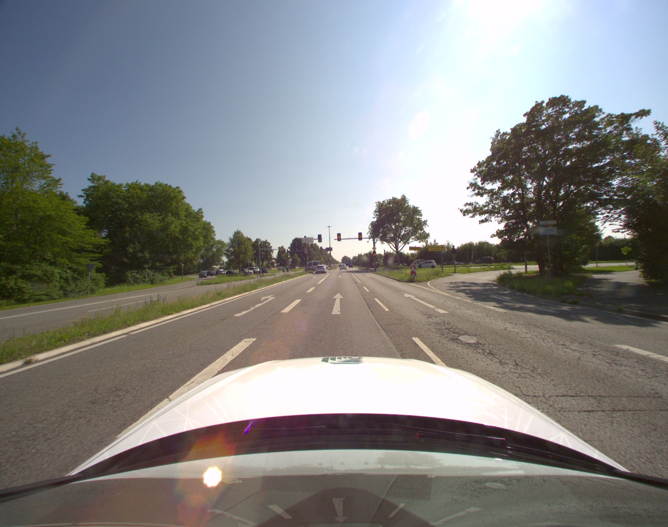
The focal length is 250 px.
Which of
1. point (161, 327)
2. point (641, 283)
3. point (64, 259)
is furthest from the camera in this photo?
point (64, 259)

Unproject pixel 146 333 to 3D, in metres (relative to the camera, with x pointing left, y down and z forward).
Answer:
(4.55, 1.68, 5.93)

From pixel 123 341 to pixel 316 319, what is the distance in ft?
14.1

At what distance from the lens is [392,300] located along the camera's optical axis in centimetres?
1033

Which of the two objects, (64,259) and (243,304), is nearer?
(243,304)

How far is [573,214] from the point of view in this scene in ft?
59.6

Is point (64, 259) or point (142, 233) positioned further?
point (142, 233)

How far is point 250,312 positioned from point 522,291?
1316cm

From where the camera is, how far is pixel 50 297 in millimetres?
18613

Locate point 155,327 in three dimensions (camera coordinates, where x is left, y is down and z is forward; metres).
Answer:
(4.80, 1.70, 6.55)

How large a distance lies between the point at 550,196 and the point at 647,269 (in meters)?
8.45

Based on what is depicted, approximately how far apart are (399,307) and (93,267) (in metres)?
25.6

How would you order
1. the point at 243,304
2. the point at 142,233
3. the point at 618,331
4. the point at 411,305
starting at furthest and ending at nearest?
1. the point at 142,233
2. the point at 243,304
3. the point at 411,305
4. the point at 618,331

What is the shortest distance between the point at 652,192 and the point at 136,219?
4676cm

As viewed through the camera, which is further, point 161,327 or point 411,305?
point 411,305

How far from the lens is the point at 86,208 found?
33.8 metres

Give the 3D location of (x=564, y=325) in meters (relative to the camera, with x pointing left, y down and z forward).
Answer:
(-5.38, 1.49, 5.96)

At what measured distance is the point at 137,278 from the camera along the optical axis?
31.4 meters

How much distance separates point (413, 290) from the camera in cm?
1424

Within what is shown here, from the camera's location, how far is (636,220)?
10.5 metres

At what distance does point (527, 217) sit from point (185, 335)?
22.3m

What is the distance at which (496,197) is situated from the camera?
21.7 metres

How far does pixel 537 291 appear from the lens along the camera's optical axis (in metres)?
11.6
